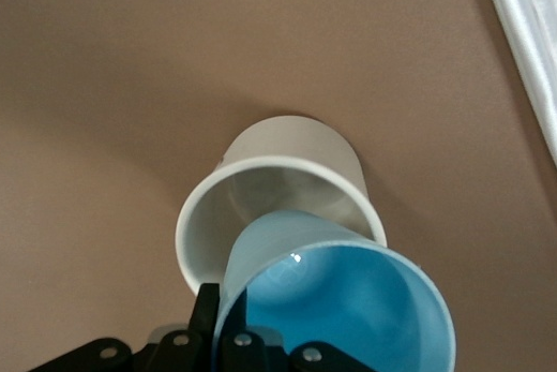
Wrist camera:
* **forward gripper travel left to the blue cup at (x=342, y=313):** 3 cm
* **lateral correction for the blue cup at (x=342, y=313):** right
